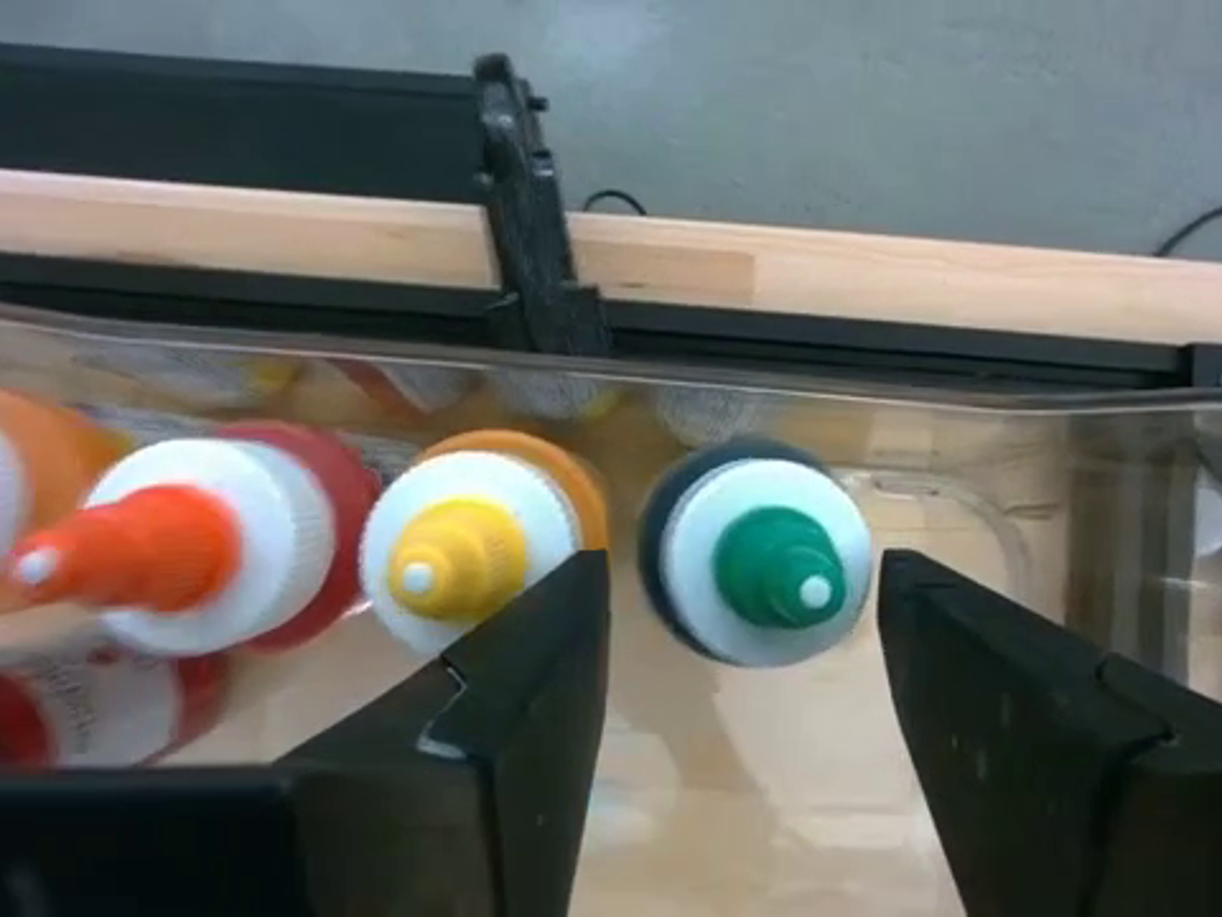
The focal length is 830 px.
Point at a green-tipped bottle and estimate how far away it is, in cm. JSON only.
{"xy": [754, 566], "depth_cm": 9.7}
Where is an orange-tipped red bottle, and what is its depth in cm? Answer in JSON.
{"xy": [204, 541], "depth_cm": 9.5}
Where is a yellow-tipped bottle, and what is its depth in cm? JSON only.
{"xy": [467, 533], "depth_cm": 9.5}
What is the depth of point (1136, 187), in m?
1.106
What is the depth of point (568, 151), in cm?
106.9
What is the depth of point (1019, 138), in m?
1.099
